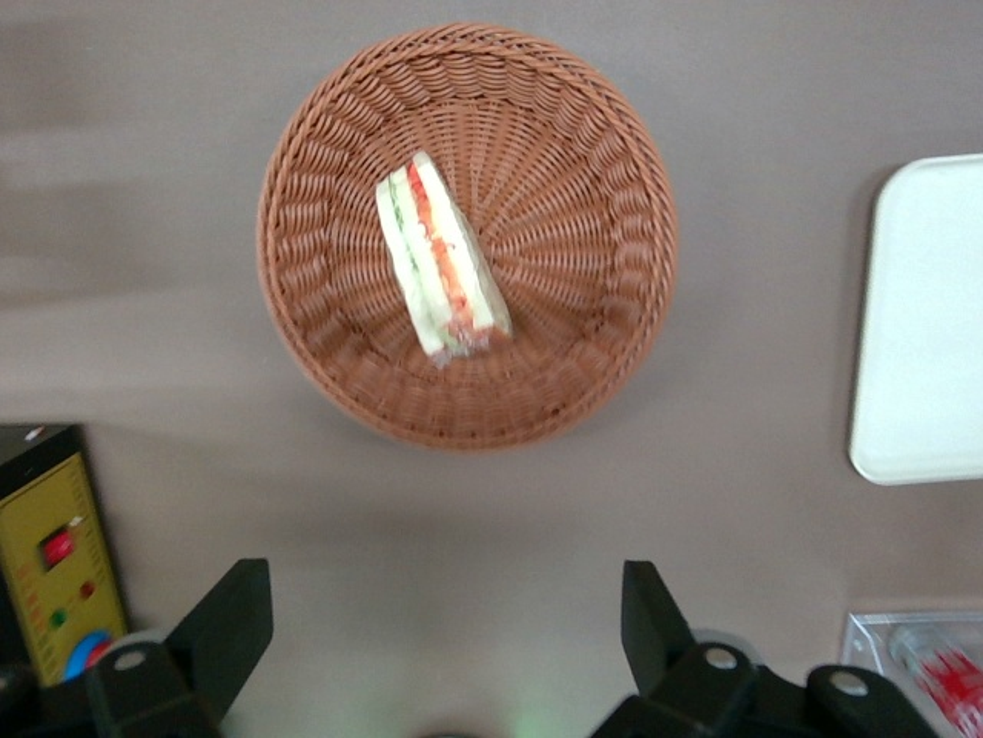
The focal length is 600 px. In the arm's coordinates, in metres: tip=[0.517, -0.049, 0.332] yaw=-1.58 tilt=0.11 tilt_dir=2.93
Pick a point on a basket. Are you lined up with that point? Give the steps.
Basket: pixel (615, 340)
Going straight down, the gripper lands at: (487, 328)
Error right in the image ≈ 0.097 m
Error up in the image ≈ -0.003 m
Image right, in the arm's axes = (cos(yaw), sin(yaw)) = (cos(-1.58), sin(-1.58)) = (-0.009, -1.000)
Image up, in the arm's axes = (-sin(yaw), cos(yaw)) = (1.000, -0.009)
Move = error right · image right + error up · image up = 0.097 · (-0.009, -1.000) + (-0.003) · (1.000, -0.009) = (-0.004, -0.097) m
Target = tip + move = (0.517, -0.049) + (-0.004, -0.097) = (0.513, -0.146) m
Length of the move = √((-0.004)² + (-0.097)²) = 0.097 m
Lined up (within 0.02 m)? 0.097 ≥ 0.02, so no
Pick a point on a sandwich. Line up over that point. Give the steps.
Sandwich: pixel (441, 263)
Going straight down, the gripper lands at: (487, 328)
Error right in the image ≈ -0.026 m
Error up in the image ≈ 0.061 m
Image right, in the arm's axes = (cos(yaw), sin(yaw)) = (cos(-1.58), sin(-1.58)) = (-0.009, -1.000)
Image up, in the arm's axes = (-sin(yaw), cos(yaw)) = (1.000, -0.009)
Move = error right · image right + error up · image up = -0.026 · (-0.009, -1.000) + 0.061 · (1.000, -0.009) = (0.061, 0.025) m
Target = tip + move = (0.517, -0.049) + (0.061, 0.025) = (0.578, -0.024) m
Length of the move = √(0.061² + 0.025²) = 0.066 m
Lined up to begin with (within 0.02 m)? 0.066 ≥ 0.02, so no
